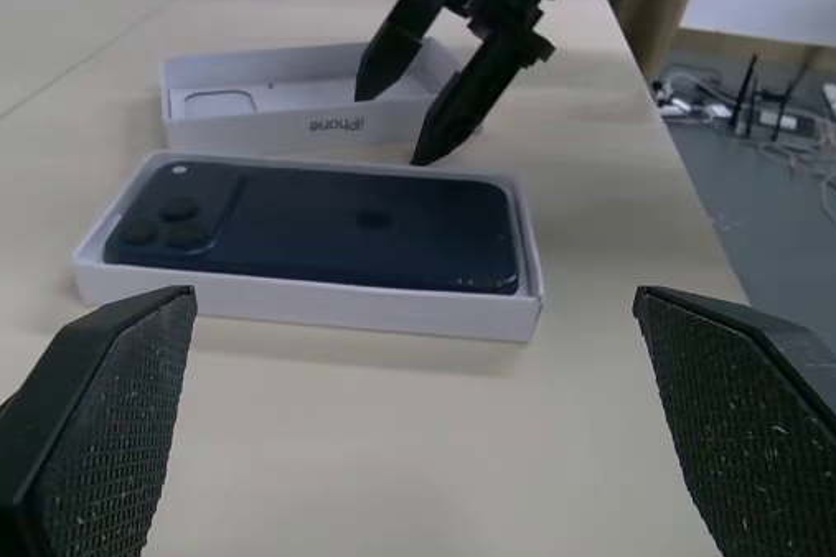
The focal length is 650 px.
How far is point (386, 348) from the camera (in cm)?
23.6
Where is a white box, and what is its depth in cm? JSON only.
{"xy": [490, 317], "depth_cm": 22.5}
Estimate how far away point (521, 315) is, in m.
0.224
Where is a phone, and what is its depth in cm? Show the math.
Pixel: (259, 221)
Edge pixels: (129, 209), (517, 241)
Size in the image = √((517 − 129)² + (241 − 209)²) = 389 px
Real size ≈ 14.8 cm
Depth = focal length × real size ÷ size in the image = 650 × 14.8 ÷ 389 = 24.7 cm
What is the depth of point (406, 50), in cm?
34.8
